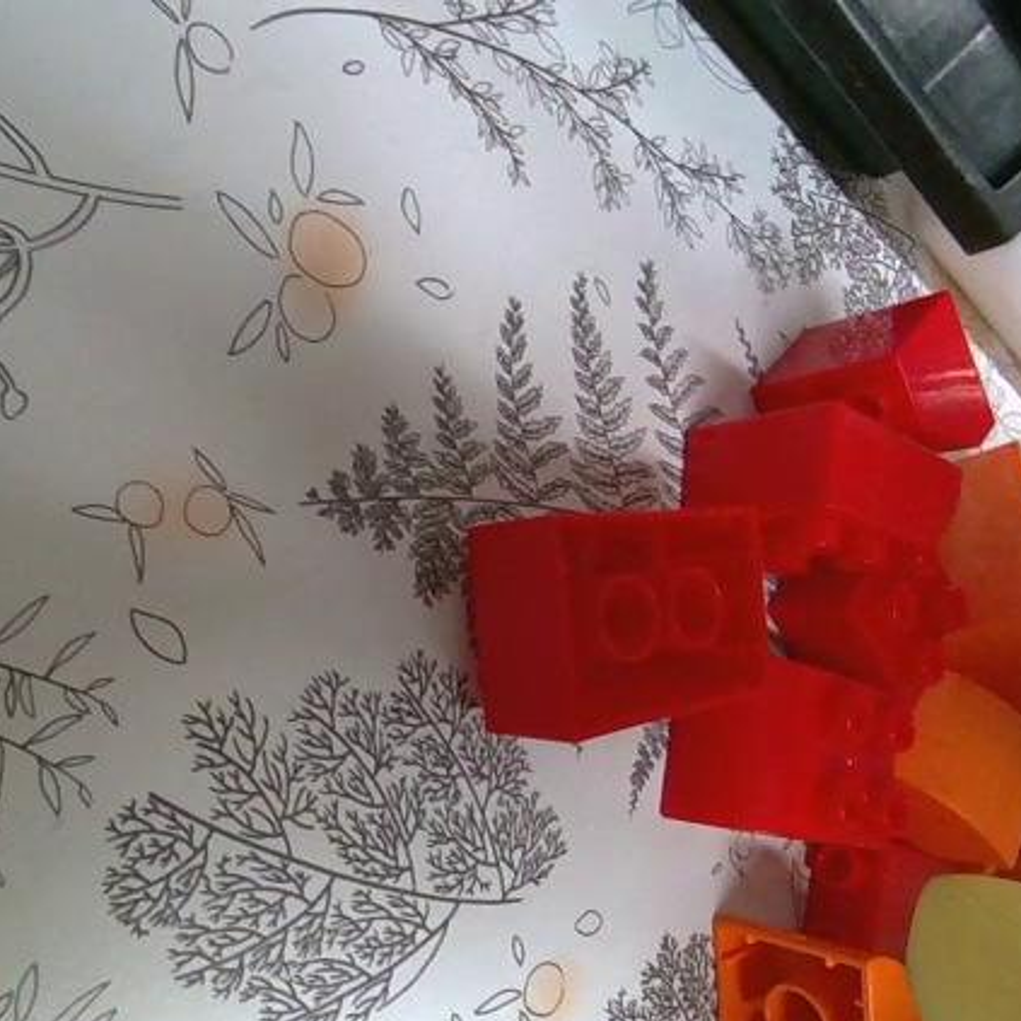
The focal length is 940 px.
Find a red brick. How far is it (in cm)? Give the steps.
Location: (614, 623)
Edges: (609, 513), (627, 727)
Apparent size = sqrt((627 - 609)**2 + (727 - 513)**2) = 215 px
Actual size ~ 3.1 cm
Depth = focal length * actual size / apparent size = 940 * 3.1 / 215 = 13.6 cm
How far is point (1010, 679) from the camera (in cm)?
20.9
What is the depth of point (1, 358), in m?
0.11
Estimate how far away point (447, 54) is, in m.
0.15
